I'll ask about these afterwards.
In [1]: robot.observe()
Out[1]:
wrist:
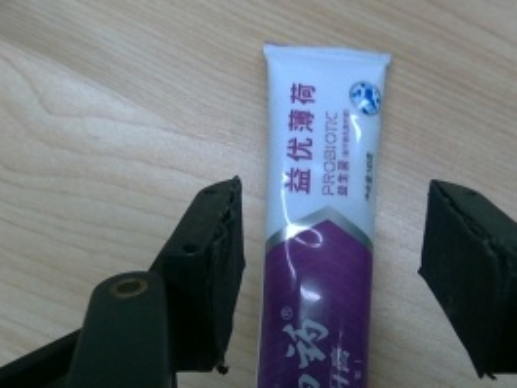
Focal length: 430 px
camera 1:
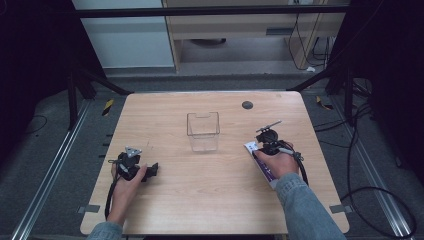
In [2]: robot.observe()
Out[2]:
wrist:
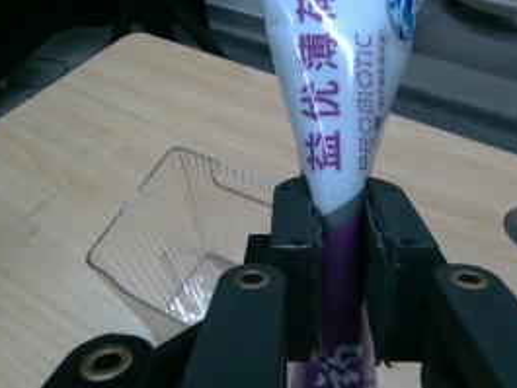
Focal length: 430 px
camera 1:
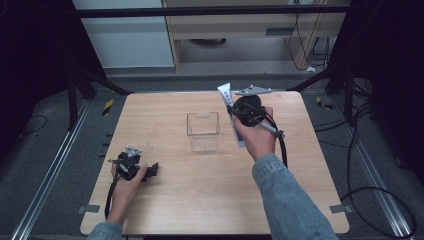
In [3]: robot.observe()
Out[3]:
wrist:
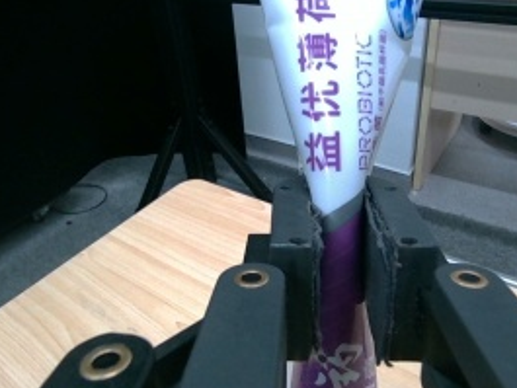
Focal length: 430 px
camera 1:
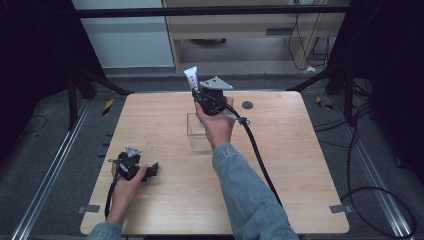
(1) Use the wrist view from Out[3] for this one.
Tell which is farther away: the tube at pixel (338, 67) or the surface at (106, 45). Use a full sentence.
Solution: Ranking the tube at pixel (338, 67) and the surface at (106, 45) by depth, the farther comes out as the surface at (106, 45).
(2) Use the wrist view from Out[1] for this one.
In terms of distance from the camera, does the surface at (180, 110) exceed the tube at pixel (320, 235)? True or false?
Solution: true
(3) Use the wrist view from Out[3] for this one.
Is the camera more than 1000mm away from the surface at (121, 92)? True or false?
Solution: true
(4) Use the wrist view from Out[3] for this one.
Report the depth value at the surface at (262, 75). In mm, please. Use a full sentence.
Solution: By my estimate, the surface at (262, 75) is 1569mm from the camera.
